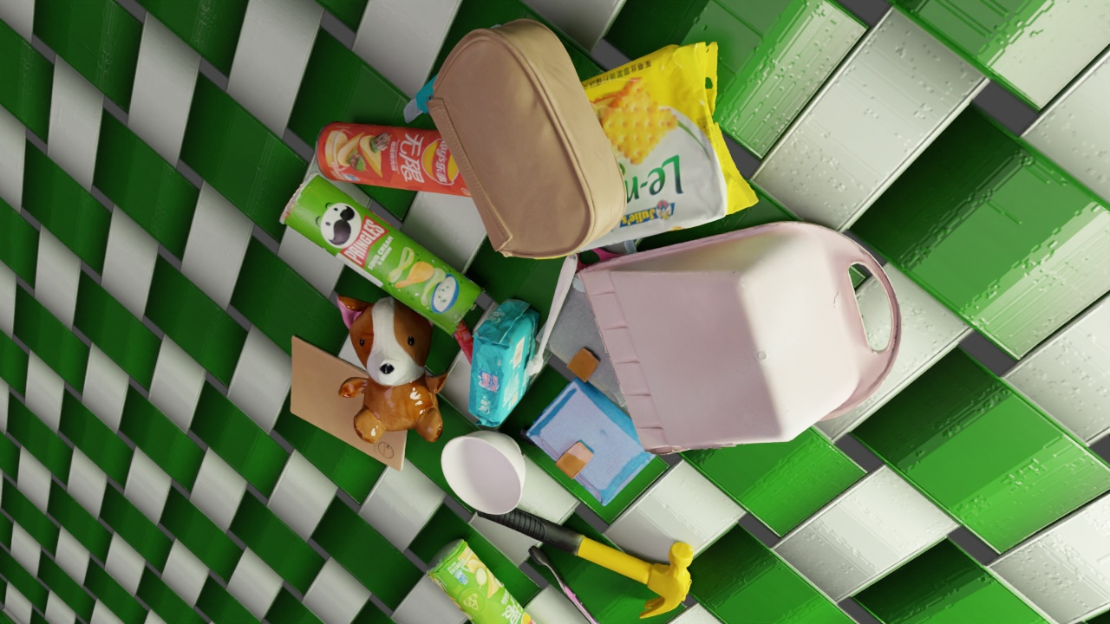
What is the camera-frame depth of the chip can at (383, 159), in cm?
87.6
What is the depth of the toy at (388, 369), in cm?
100.3
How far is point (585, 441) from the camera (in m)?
0.93
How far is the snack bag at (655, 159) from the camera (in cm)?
76.3
